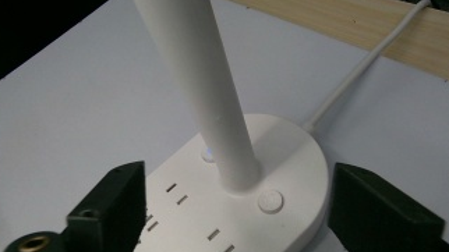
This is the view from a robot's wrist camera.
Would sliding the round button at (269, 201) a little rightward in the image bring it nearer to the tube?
no

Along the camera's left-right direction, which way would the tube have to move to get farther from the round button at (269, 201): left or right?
left

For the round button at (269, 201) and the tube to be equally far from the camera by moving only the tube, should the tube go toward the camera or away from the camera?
away from the camera

